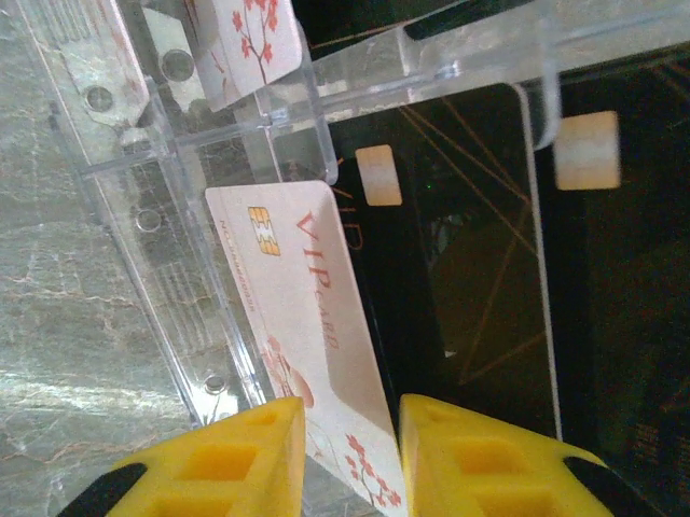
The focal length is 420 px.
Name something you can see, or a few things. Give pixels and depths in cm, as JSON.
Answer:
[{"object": "credit card", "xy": [313, 291], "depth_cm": 8.7}]

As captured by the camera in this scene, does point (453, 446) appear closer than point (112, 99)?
Yes

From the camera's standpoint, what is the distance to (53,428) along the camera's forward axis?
0.139 meters

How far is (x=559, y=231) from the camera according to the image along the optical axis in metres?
0.063

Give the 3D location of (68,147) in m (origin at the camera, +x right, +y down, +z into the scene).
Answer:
(-0.081, -0.031, 0.120)

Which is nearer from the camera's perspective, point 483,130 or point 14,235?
point 483,130

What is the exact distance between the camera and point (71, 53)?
4.54 inches

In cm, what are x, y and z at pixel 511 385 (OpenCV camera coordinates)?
(2.8, 2.3, 7.3)

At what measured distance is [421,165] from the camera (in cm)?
6.9

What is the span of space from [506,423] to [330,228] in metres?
0.047

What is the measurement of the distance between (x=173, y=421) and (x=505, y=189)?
5.56 inches

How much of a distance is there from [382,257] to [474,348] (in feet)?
0.079

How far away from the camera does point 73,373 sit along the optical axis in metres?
0.136

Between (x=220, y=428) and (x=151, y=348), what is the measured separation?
78 mm

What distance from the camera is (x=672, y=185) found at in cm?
5.3

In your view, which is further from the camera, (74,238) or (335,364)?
(74,238)

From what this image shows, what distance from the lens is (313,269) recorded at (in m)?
0.084

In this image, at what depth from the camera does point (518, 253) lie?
2.50 inches
